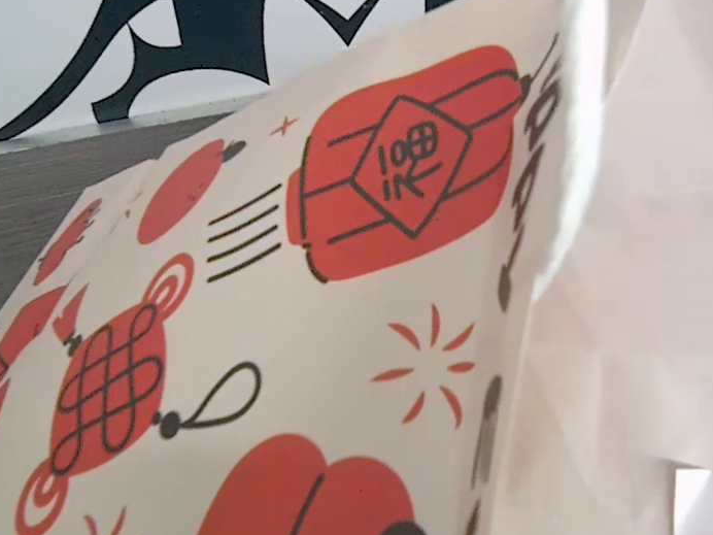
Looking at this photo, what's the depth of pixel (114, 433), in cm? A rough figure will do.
about 16 centimetres
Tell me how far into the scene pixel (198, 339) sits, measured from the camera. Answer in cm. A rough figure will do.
about 16 centimetres
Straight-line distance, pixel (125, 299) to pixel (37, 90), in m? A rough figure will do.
about 0.33 metres
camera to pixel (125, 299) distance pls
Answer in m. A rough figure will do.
about 0.20 metres
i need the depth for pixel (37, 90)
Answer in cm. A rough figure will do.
about 48 centimetres
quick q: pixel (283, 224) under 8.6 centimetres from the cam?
no
